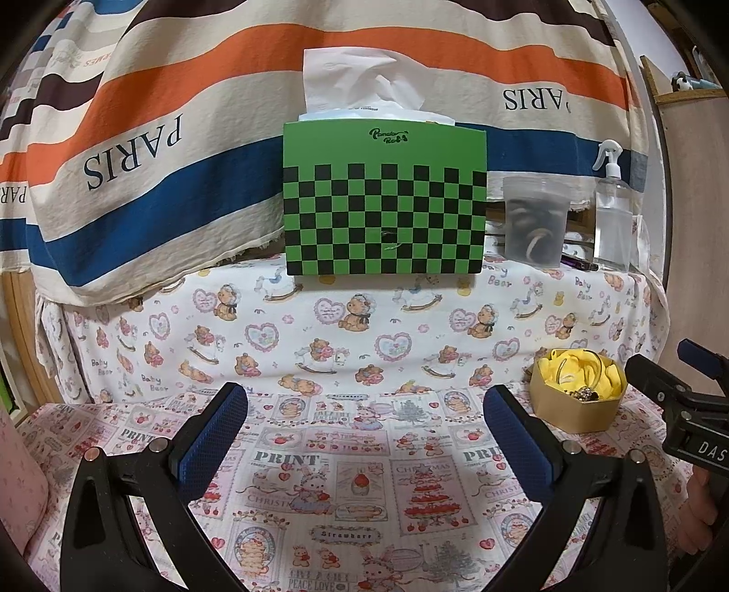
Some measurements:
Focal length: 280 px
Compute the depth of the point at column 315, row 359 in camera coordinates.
10.9 inches.
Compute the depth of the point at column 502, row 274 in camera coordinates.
10.3 inches.
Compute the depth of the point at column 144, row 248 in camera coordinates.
8.5 inches.
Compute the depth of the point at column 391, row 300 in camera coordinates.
10.3 inches.
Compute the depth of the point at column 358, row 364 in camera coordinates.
11.0 inches.
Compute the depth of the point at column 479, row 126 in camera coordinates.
11.4 inches.
